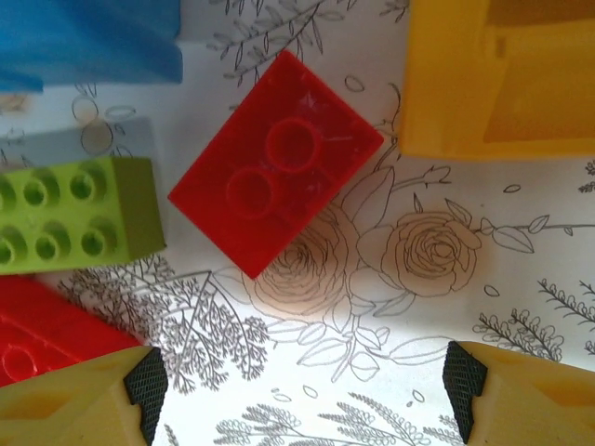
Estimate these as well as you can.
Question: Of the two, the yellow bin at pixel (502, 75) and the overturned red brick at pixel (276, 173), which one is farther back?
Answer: Looks like the overturned red brick.

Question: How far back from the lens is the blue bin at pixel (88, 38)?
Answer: Its depth is about 7 centimeters.

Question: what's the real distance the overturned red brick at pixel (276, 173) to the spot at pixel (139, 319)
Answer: Just about 8 centimeters.

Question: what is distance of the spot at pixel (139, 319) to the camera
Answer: Approximately 13 centimeters.

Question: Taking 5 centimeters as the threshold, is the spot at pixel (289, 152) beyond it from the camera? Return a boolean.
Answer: true

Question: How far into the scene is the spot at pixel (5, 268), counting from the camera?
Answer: It's roughly 11 centimeters from the lens.

